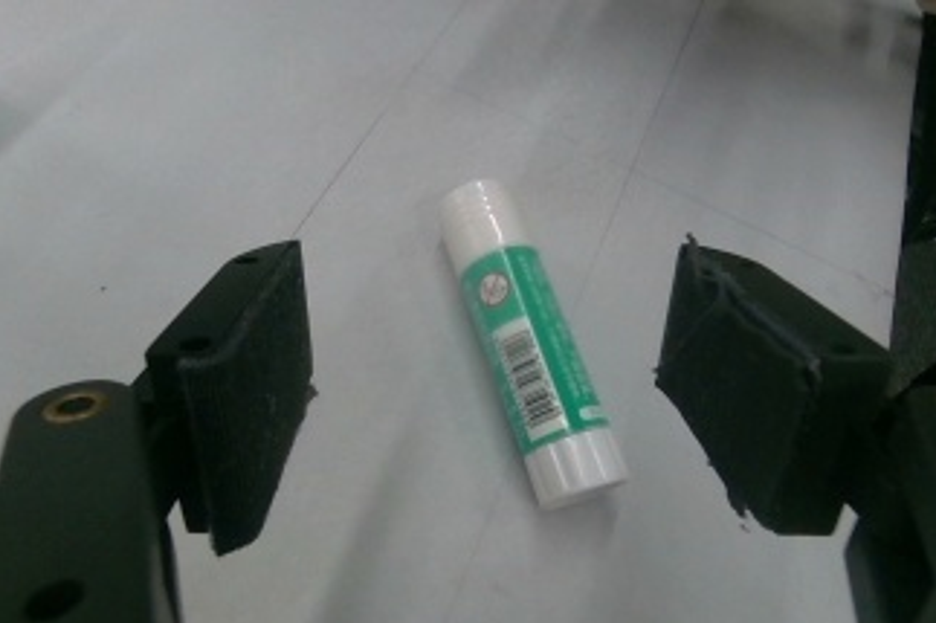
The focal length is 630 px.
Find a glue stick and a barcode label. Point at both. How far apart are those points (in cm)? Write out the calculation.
Glue stick: pixel (554, 412), depth ≈ 16.0 cm
Barcode label: pixel (528, 378), depth ≈ 16.5 cm
Gap in the image plane ≈ 1.0 cm
Depth gap = 16.5 - 16.0 = 0.5 cm
Total distance = √(gap in the image plane² + depth gap²) = √(1.0² + 0.5²) = 1.1 cm
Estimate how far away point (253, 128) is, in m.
0.21
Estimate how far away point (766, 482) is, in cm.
8.3
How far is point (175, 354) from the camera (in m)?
0.07
